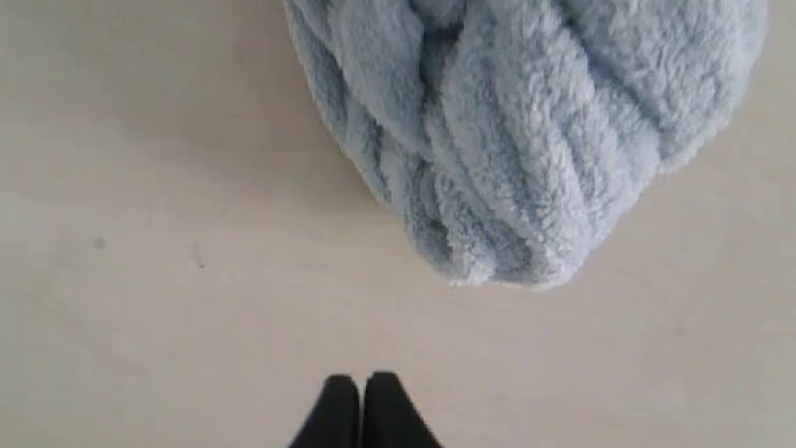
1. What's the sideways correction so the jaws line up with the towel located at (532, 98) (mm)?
37mm right, approximately.
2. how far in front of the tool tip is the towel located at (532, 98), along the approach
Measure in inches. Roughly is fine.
Roughly 2in ahead of the tips.
